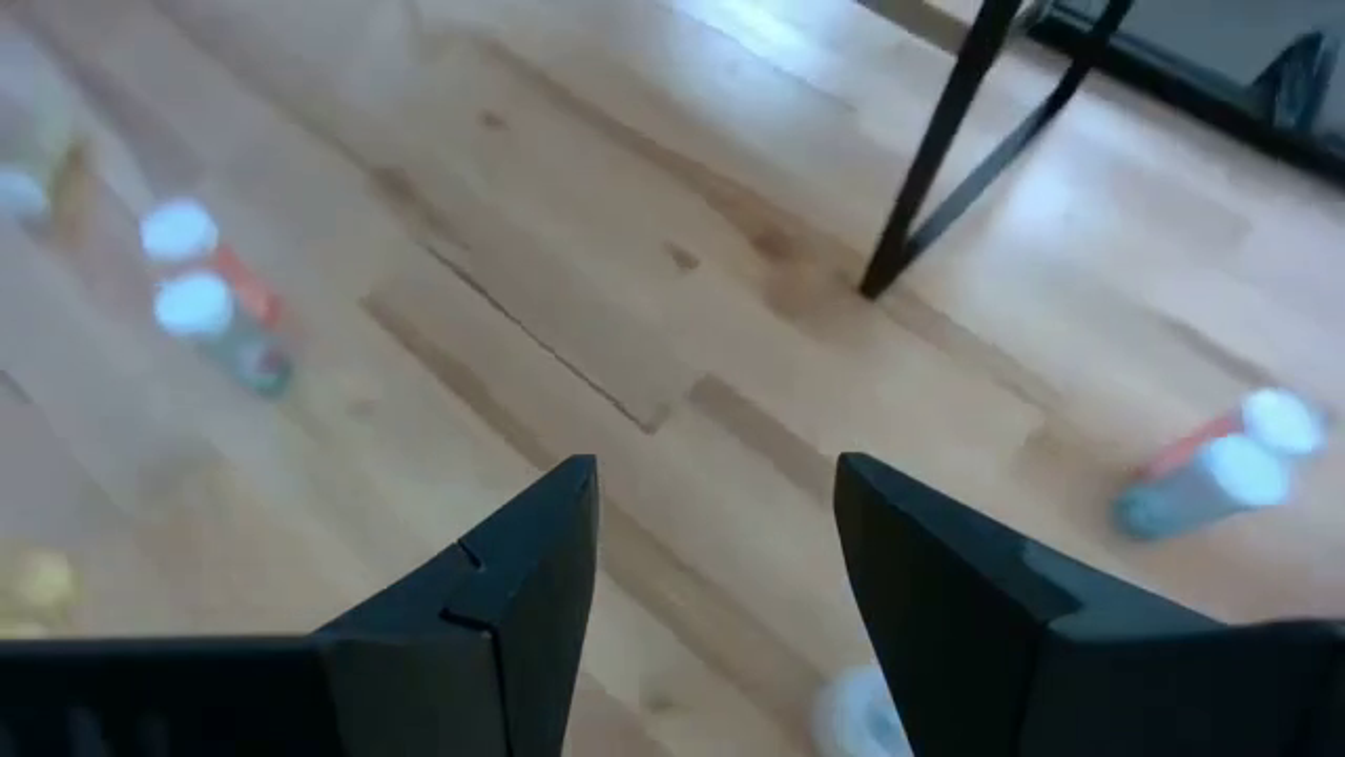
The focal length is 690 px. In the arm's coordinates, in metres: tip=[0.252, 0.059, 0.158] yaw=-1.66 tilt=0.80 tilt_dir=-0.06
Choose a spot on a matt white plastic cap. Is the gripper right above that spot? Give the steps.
Matt white plastic cap: pixel (1283, 421)
Where the gripper would land: (708, 611)
Error right in the picture ~ 0.206 m
Error up in the picture ~ 0.060 m
Picture right, in the arm's axes = (cos(yaw), sin(yaw)) = (cos(-1.66), sin(-1.66)) = (-0.089, -0.996)
Picture up, in the arm's axes = (-sin(yaw), cos(yaw)) = (0.996, -0.089)
Move = error right * picture right + error up * picture up = 0.206 * (-0.089, -0.996) + 0.060 * (0.996, -0.089) = (0.041, -0.211) m
Goal = tip + move = (0.252, 0.059) + (0.041, -0.211) = (0.293, -0.152) m
Length of the move = sqrt(0.041**2 + (-0.211)**2) = 0.215 m
Lined up (within 0.02 m)? 0.215 >= 0.02, so no
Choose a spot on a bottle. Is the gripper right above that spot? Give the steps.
Bottle: pixel (198, 314)
Where the gripper would land: (708, 611)
Error right in the picture ~ -0.195 m
Error up in the picture ~ 0.100 m
Picture right, in the arm's axes = (cos(yaw), sin(yaw)) = (cos(-1.66), sin(-1.66)) = (-0.089, -0.996)
Picture up, in the arm's axes = (-sin(yaw), cos(yaw)) = (0.996, -0.089)
Move = error right * picture right + error up * picture up = -0.195 * (-0.089, -0.996) + 0.100 * (0.996, -0.089) = (0.117, 0.185) m
Goal = tip + move = (0.252, 0.059) + (0.117, 0.185) = (0.369, 0.244) m
Length of the move = sqrt(0.117**2 + 0.185**2) = 0.219 m
Lined up (within 0.02 m)? 0.219 >= 0.02, so no
